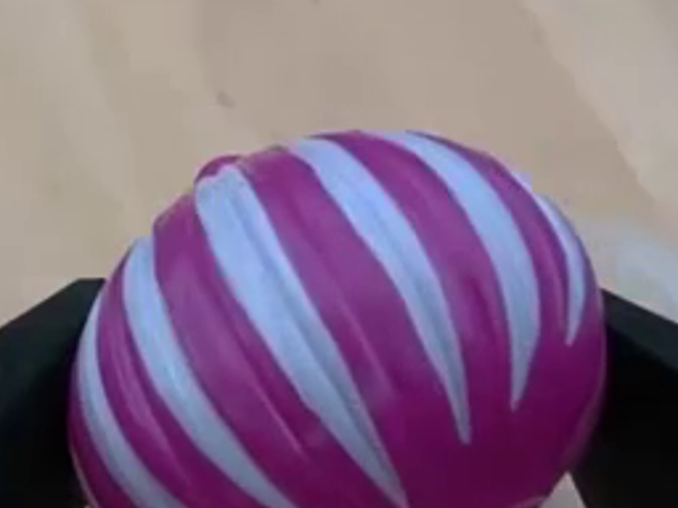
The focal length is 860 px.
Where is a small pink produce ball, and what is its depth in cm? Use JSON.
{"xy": [345, 347], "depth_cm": 6.5}
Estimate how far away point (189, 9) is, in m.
0.322
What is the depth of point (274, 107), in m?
0.295
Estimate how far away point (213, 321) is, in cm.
6.8
